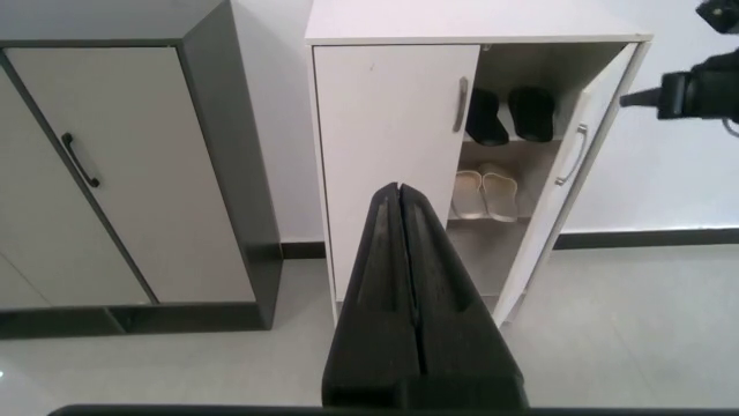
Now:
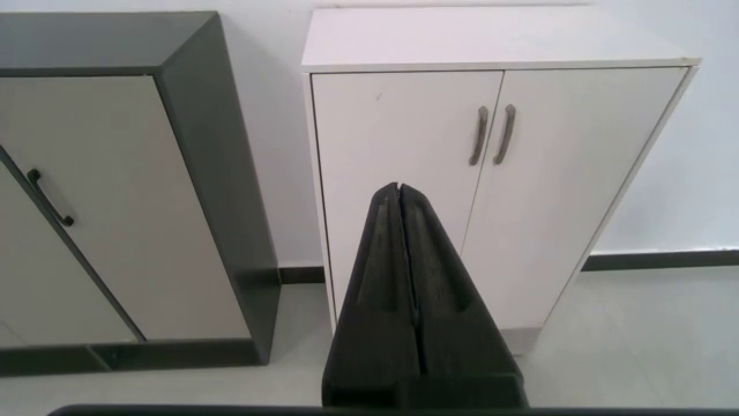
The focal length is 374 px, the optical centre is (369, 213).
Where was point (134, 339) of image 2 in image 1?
[148, 301]
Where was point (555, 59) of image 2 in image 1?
[525, 36]
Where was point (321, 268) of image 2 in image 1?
[322, 243]
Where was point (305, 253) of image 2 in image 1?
[306, 229]
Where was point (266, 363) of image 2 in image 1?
[269, 328]
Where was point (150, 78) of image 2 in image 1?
[173, 49]
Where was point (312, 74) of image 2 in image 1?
[314, 46]
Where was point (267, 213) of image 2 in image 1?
[270, 189]
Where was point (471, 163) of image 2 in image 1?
[454, 130]
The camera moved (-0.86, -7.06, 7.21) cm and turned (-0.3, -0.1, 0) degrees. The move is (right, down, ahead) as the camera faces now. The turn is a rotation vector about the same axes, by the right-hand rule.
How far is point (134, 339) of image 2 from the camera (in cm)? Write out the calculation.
Same point in image 1: (148, 301)
Lens distortion: small
Without the rotation = (148, 301) rotated by (0.3, 0.1, 0) degrees = (149, 299)
Shift in y = 299 - 339 = -40 px
Pixels from centre = 299 - 213 = 86 px
Depth = (focal length * move down - pixels from centre * move ahead) / shift = (374 * (-7.06) - 86 * 7.21) / (-40) = (-2640.44 - 620.06) / (-40) = -3260.5 / (-40) = 81.5 cm
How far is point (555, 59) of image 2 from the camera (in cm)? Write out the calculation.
Same point in image 1: (525, 36)
Lens distortion: small
Without the rotation = (525, 36) rotated by (0.3, 0.1, 0) degrees = (526, 33)
Shift in x = 526 - 555 = -29 px
Pixels from centre = 526 - 369 = 157 px
Depth = (focal length * move right - pixels from centre * move ahead) / shift = (374 * (-0.86) - 157 * 7.21) / (-29) = (-321.64 - 1131.97) / (-29) = -1453.61 / (-29) = 50.1 cm
